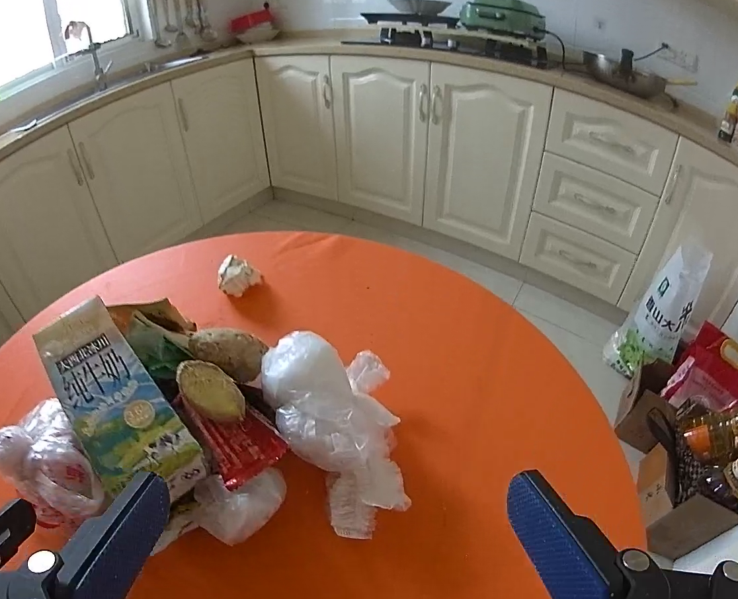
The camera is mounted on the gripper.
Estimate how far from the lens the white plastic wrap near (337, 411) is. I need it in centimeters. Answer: 19.6
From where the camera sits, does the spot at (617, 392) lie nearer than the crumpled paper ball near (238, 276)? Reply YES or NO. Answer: NO
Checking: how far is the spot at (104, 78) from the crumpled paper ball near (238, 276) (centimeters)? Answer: 170.6
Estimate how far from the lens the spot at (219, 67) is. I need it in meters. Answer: 1.377
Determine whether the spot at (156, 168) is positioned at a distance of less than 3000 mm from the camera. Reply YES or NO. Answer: YES
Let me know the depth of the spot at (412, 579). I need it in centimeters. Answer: 17.0
